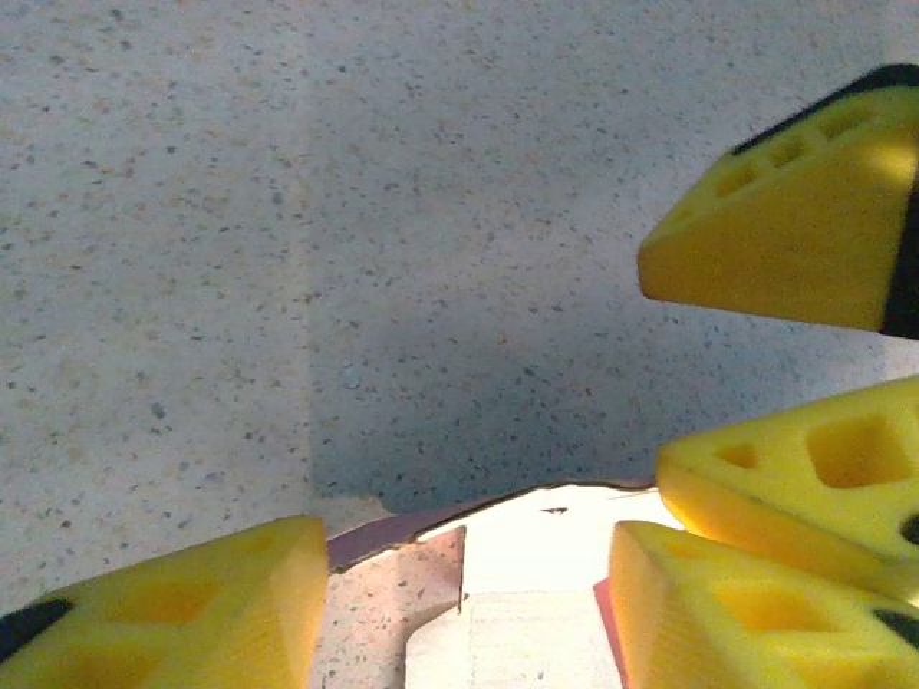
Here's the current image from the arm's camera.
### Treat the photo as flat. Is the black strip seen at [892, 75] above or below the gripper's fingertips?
above

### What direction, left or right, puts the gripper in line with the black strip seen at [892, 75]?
right

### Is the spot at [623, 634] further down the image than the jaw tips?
yes

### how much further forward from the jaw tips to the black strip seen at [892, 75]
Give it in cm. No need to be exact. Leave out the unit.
7

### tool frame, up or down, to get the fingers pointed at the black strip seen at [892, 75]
up

